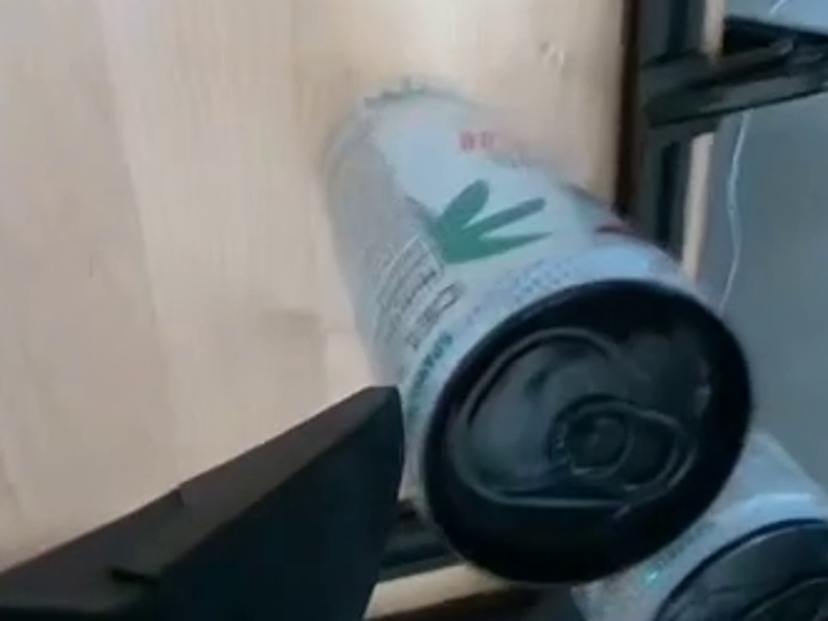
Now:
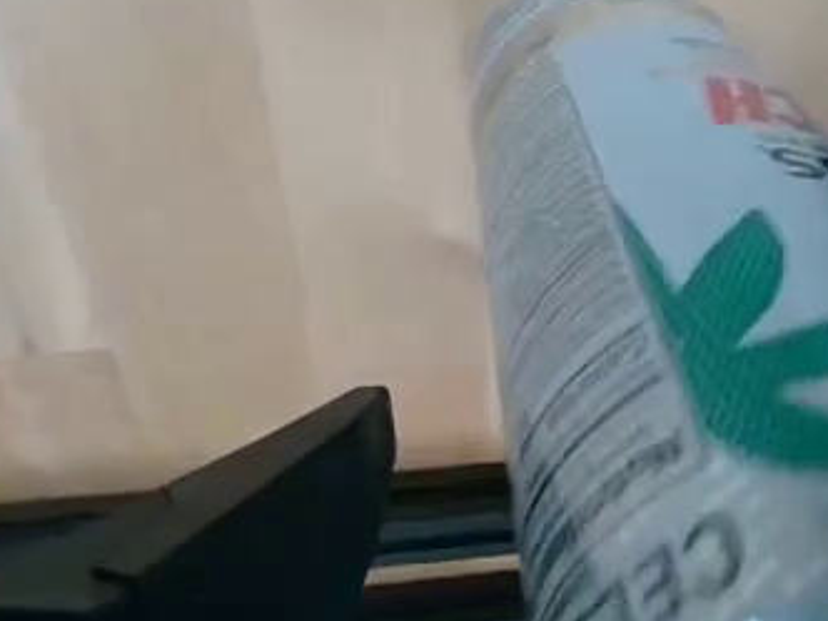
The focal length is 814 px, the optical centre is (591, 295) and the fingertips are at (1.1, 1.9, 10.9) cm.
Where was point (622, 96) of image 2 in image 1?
[410, 145]
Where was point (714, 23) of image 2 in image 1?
[470, 107]
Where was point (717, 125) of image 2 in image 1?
[464, 152]
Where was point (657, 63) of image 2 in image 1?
[431, 128]
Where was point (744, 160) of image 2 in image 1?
[477, 164]
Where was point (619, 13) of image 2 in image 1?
[410, 109]
